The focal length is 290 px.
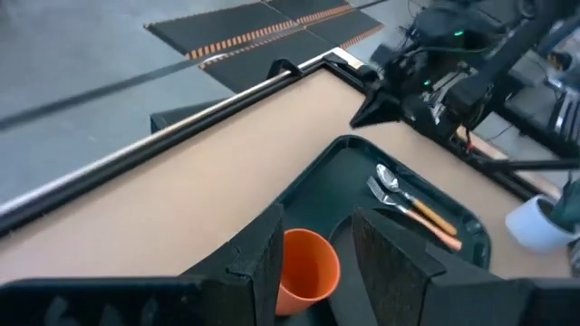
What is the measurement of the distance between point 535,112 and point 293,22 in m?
2.250

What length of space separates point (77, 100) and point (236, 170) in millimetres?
1530

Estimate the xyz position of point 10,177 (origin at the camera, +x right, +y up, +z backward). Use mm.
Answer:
(-1175, -44, -1210)

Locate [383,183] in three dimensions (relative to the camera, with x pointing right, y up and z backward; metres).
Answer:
(0.195, -0.036, -0.626)

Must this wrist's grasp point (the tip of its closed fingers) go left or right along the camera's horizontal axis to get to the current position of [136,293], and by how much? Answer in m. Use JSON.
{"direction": "left", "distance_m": 0.029}

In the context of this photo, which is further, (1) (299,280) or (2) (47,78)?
(2) (47,78)

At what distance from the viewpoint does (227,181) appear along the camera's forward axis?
45.7cm

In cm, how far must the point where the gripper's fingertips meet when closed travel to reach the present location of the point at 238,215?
33.4

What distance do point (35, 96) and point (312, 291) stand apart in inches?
71.99

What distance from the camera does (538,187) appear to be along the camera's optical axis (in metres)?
0.822

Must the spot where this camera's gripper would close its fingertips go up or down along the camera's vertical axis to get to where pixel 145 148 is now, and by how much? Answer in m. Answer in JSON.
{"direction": "up", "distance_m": 0.045}

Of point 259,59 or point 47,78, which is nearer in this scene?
point 47,78

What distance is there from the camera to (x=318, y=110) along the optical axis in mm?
747

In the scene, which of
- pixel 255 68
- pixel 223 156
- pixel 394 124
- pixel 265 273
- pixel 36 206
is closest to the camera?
pixel 265 273

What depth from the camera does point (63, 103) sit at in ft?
4.935

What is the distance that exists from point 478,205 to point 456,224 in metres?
0.141

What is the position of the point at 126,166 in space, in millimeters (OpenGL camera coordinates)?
(-237, 0, -416)

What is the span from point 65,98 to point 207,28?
46.67 inches

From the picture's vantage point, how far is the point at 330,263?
0.333 metres

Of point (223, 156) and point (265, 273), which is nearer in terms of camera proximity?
point (265, 273)

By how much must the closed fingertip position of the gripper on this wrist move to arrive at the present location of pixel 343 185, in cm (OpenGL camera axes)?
(8.8, -1.8, -46.3)

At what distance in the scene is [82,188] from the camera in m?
0.377

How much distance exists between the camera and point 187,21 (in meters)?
2.286

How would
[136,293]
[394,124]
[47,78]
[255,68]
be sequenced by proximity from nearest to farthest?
[136,293] < [394,124] < [47,78] < [255,68]

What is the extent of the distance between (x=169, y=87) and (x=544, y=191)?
6.117ft

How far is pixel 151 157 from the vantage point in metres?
0.441

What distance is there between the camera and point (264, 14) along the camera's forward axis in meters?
2.752
